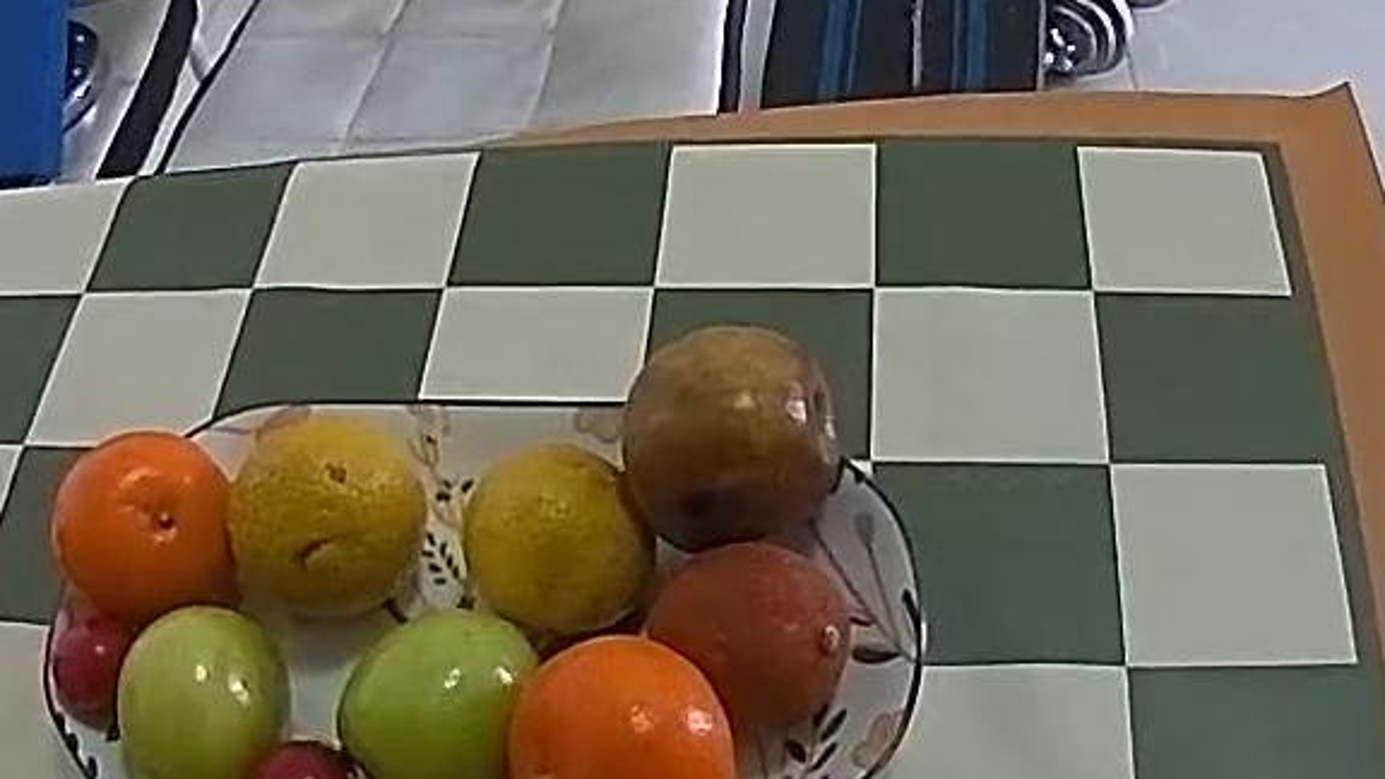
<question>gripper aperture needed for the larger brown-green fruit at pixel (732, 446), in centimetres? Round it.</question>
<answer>Around 6 centimetres across.</answer>
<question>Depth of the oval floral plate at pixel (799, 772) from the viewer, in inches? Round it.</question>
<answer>I'd estimate 16 inches.</answer>
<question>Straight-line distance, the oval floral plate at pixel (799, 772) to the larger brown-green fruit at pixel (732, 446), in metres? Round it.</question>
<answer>roughly 0.10 metres</answer>
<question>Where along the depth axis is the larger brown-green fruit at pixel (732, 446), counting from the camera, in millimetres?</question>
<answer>Looks like 411 millimetres.</answer>
